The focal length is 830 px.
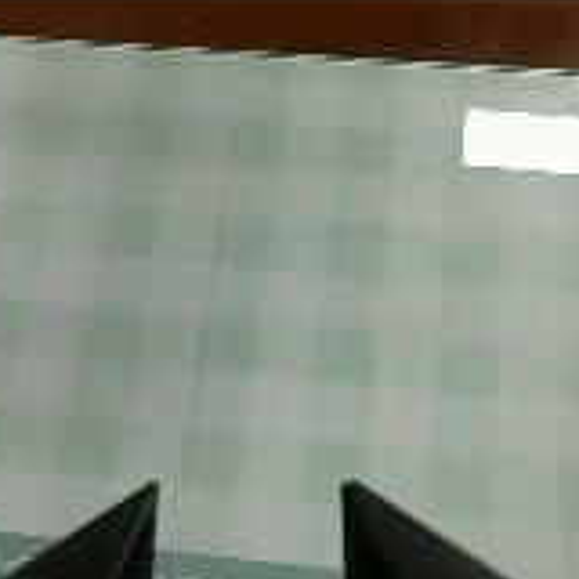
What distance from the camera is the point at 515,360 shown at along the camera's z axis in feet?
1.799

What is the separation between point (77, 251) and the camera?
1.917 feet

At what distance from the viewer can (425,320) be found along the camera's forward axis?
1.842 ft

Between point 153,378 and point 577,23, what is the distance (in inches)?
16.05

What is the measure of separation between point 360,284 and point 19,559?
0.936 feet

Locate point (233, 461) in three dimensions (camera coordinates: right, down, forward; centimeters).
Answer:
(-3.6, 11.0, 52.5)

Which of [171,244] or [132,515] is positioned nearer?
[132,515]

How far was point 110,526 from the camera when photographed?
0.160 m

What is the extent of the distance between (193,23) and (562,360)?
0.377 m

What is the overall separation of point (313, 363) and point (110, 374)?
0.136m

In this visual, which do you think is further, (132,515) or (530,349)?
(530,349)

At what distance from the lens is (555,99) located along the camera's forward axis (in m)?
0.625

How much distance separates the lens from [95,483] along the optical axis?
1.709 feet

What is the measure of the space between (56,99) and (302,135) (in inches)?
7.47

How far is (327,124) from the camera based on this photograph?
24.49 inches

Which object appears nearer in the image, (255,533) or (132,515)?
(132,515)

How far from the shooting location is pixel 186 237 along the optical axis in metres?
0.589

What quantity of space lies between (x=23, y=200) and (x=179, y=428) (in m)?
0.208

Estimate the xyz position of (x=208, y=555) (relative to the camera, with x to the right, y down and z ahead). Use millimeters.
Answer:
(-50, 164, 501)

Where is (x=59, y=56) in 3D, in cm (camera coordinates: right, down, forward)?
(-17.8, -18.1, 64.8)

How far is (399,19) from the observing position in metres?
0.651
